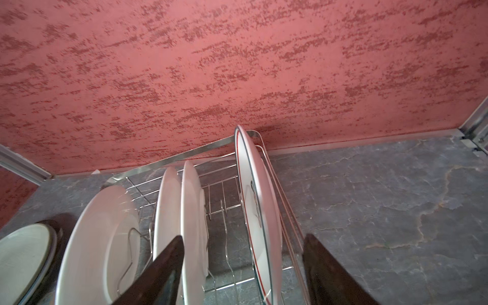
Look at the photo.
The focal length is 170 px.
If I pad the canvas so the white plate at (95, 263) ends up centred, which side needs the extra padding, left or right? -> left
If the camera had to face away from the white plate at (95, 263), which way would it rotate, left or right? -> right
